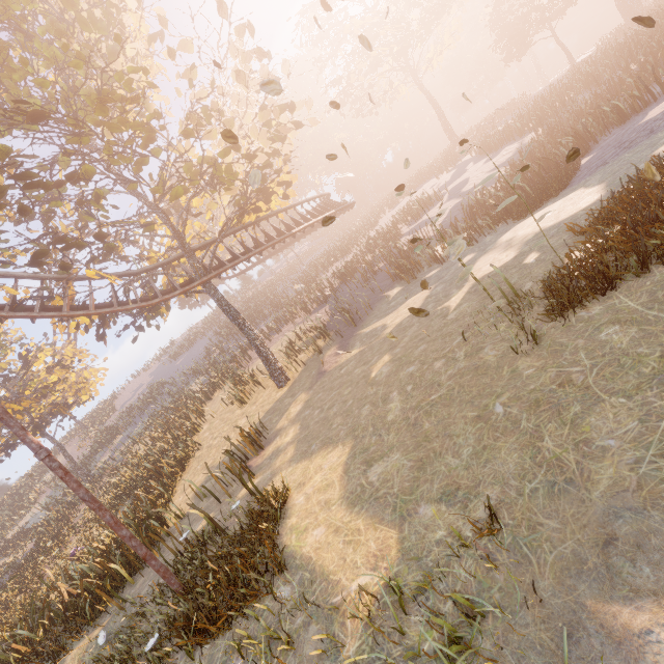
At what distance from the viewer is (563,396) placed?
4.11 m

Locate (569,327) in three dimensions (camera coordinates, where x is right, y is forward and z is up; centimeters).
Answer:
(357, 500, 7)

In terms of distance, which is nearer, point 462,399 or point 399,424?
point 462,399

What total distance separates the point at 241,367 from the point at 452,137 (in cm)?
3473

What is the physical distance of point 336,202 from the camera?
2644cm

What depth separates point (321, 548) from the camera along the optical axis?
4.92 metres

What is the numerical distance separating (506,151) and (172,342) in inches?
2335

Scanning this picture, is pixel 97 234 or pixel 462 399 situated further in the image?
pixel 97 234

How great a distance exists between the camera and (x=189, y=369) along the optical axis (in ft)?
125

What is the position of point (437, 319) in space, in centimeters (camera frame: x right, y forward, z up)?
(303, 955, 37)

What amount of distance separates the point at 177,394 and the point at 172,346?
3410 cm

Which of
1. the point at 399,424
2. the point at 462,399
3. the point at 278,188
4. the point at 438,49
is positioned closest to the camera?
the point at 462,399

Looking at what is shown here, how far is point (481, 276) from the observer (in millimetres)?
9922

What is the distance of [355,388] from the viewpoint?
9797 mm

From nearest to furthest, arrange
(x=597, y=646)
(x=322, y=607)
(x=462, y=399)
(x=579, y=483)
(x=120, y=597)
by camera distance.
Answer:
(x=597, y=646), (x=579, y=483), (x=322, y=607), (x=462, y=399), (x=120, y=597)

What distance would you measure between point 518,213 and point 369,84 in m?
30.4

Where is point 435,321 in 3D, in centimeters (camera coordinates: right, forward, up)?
(296, 952, 31)

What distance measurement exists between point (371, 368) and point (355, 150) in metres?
70.5

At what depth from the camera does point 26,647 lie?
30.8 feet

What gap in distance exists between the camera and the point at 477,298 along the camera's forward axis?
28.2 ft

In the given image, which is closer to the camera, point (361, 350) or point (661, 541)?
point (661, 541)

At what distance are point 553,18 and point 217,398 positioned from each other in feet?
172

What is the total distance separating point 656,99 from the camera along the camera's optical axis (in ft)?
42.0
